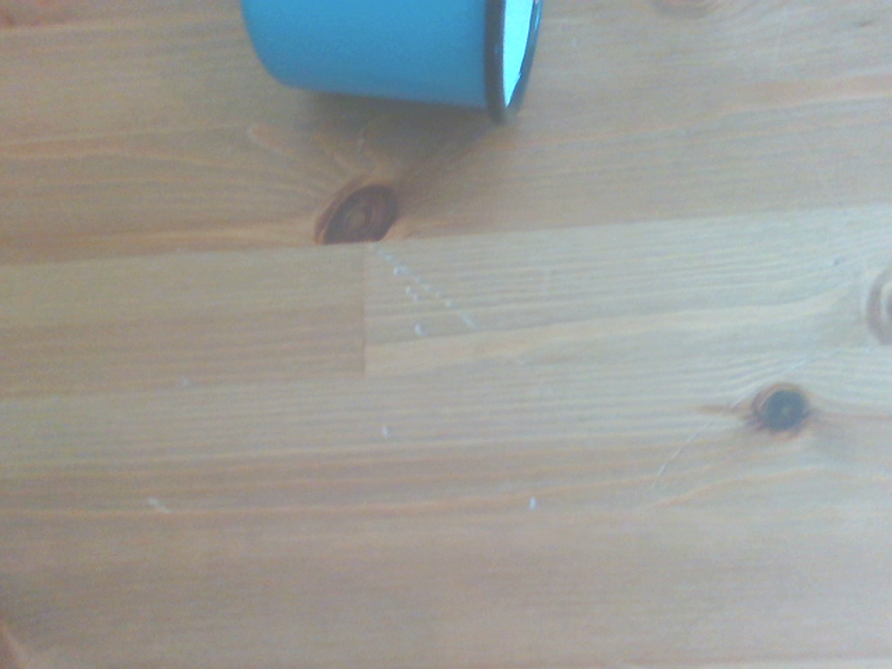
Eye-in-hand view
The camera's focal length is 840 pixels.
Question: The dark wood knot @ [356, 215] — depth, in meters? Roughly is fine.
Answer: Maybe 0.30 meters.

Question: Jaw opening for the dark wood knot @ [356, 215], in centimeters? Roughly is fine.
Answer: I'd put it at 2 centimeters.

